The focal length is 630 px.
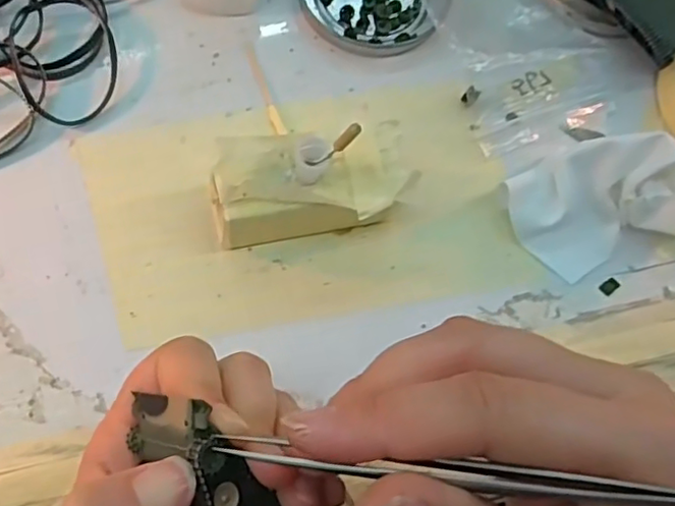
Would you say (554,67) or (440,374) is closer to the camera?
(440,374)

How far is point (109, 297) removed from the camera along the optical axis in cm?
26.8

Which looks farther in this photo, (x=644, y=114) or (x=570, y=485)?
(x=644, y=114)

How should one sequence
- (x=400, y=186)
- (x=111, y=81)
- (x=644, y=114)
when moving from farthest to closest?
(x=644, y=114)
(x=111, y=81)
(x=400, y=186)

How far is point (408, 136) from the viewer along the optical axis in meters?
0.314

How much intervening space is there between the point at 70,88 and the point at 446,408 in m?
0.252

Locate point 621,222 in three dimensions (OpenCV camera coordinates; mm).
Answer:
(127, -13, 312)

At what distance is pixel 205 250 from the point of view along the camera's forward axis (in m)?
0.282

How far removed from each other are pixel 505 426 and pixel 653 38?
0.264 m

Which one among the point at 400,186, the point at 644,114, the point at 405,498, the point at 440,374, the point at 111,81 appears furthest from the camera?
the point at 644,114

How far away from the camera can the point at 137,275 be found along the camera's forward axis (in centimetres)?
27.3

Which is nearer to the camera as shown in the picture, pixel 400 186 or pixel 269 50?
pixel 400 186

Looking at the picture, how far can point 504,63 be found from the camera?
12.46 inches

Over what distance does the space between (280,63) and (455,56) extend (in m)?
0.085

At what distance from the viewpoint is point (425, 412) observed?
13.6cm

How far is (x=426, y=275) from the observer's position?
0.972 feet

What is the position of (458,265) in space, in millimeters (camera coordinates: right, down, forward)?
(54, 7, 301)

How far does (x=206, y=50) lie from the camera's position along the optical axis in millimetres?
324

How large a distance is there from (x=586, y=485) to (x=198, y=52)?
0.889 ft

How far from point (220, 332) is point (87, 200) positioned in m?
0.089

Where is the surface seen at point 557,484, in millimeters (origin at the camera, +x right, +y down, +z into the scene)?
(44, 48, 134)

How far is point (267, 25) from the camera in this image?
0.333 meters

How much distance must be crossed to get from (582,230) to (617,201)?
0.79 inches
